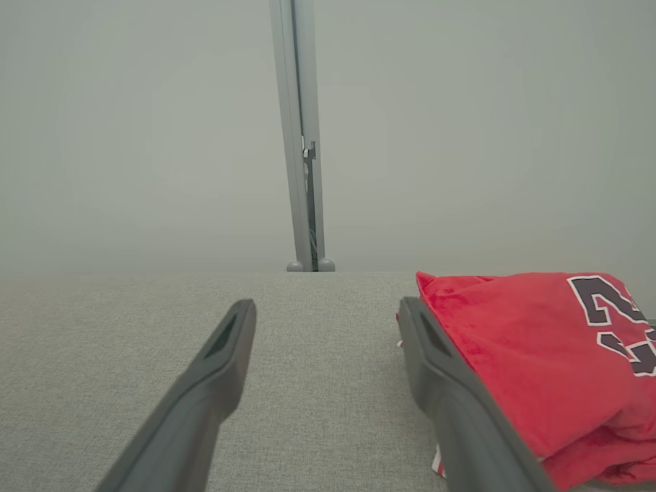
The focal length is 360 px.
Input: Given point (63, 452) and point (499, 88), return the one closer to the camera. Tell me briefly.
Output: Point (63, 452).
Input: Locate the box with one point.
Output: The camera can't see the box from here.
Input: For my depth test, please say which of point (16, 34) and point (28, 228) is the farther object. Tell me briefly.
Output: Point (28, 228), by depth.
